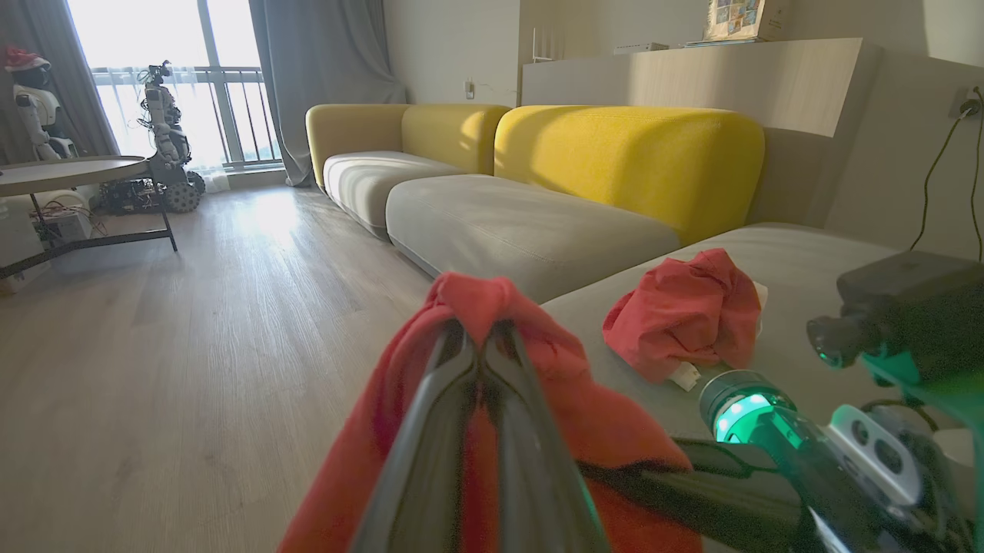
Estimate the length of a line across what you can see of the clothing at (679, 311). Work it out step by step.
Physical size: about 12.8 cm
Edge pixels: (671, 259), (688, 361)
Size in the image = sqrt((688 - 671)^2 + (361 - 259)^2) = 103 px
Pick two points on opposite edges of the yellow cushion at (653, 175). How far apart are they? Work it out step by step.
Physical size: about 110.6 cm
Edge pixels: (495, 169), (758, 179)
Size in the image = sqrt((758 - 495)^2 + (179 - 169)^2) = 263 px
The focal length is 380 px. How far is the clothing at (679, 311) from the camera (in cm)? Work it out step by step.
Distance = focal length * physical size / size in the image = 380 * 12.8 / 103 = 47.2 cm
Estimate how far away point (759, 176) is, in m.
1.190
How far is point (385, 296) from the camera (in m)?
1.429
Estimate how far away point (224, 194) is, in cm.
303.9
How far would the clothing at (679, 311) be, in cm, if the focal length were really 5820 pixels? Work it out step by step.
Distance = focal length * physical size / size in the image = 5820 * 12.8 / 103 = 723.3 cm
